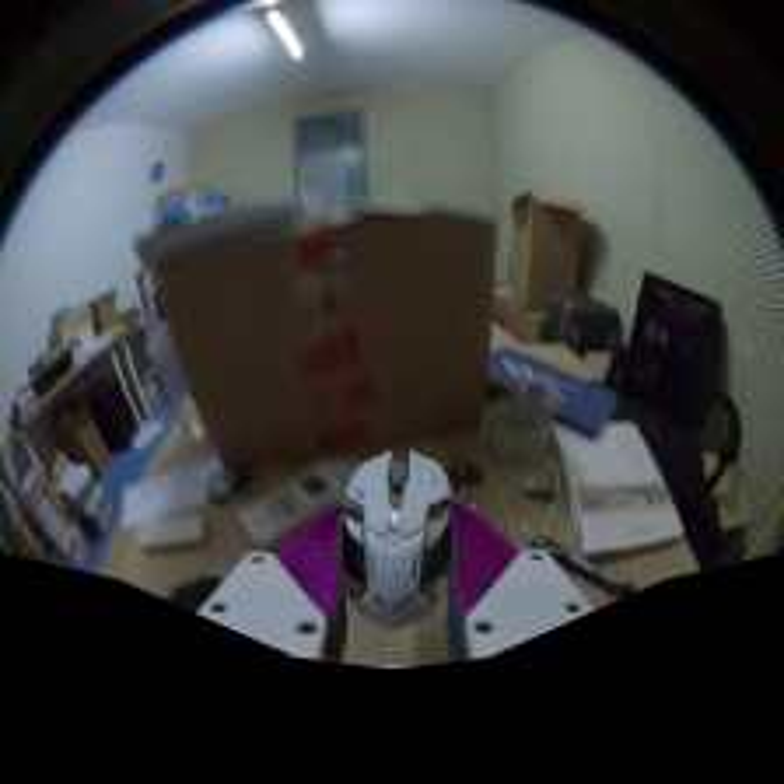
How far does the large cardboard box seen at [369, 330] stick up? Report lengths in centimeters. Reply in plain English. As it sits, the large cardboard box seen at [369, 330] is 32.6 centimeters tall.
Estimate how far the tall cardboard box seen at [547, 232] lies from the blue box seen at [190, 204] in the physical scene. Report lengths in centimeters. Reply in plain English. The Euclidean distance from the blue box seen at [190, 204] to the tall cardboard box seen at [547, 232] measures 337.2 centimeters.
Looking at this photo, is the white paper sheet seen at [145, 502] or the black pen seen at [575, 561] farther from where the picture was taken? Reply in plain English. Seen from the camera, of the white paper sheet seen at [145, 502] and the black pen seen at [575, 561] the further one is the white paper sheet.
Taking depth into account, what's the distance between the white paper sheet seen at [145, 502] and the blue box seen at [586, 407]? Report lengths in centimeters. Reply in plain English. Taking depth into account, the white paper sheet seen at [145, 502] and the blue box seen at [586, 407] are 75.3 centimeters apart.
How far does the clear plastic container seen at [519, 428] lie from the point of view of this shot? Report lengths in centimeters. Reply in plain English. In camera coordinates, the clear plastic container seen at [519, 428] has a depth of 39.2 centimeters.
